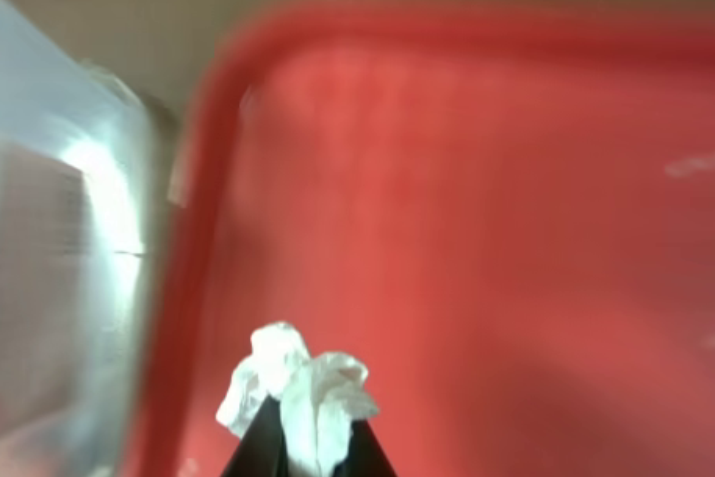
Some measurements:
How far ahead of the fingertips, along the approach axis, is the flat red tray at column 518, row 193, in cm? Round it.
9 cm.
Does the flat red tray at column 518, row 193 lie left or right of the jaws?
Right.
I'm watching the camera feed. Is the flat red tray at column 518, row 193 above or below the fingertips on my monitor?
Above.
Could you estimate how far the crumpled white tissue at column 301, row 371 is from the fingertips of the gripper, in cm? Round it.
1 cm.
